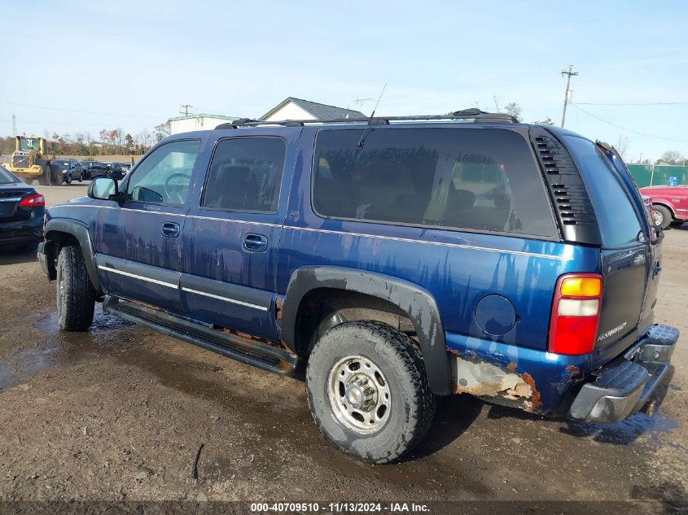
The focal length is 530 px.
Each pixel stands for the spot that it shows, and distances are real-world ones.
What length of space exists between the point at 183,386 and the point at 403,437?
1.90 meters

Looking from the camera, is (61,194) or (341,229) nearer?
(341,229)

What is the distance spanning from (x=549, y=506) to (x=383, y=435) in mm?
896

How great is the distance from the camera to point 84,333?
5.10 m

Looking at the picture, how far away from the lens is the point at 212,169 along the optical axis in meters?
3.95

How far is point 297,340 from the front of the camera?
3352mm

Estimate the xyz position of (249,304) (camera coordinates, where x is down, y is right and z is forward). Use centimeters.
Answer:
(31, -63, 353)

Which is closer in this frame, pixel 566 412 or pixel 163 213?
pixel 566 412

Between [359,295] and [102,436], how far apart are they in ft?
5.76

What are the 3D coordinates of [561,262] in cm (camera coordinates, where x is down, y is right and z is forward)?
(2, 98, 239)

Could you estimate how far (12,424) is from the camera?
330 centimetres

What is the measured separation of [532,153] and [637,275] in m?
0.97

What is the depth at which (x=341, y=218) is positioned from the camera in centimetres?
314

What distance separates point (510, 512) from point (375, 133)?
2163 millimetres

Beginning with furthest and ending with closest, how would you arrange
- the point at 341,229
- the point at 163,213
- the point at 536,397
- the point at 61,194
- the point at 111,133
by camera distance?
the point at 111,133
the point at 61,194
the point at 163,213
the point at 341,229
the point at 536,397

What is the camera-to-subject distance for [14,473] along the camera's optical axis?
2.78 meters

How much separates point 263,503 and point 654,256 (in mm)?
2665

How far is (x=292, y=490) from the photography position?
2730mm

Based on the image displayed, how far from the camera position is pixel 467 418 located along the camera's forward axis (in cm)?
366

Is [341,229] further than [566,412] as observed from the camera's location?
Yes

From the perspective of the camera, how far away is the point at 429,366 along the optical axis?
9.01 ft

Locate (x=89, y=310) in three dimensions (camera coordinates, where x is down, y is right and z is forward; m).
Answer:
(0.50, -2.39, 5.00)

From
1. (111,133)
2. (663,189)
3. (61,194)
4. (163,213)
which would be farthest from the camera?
(111,133)
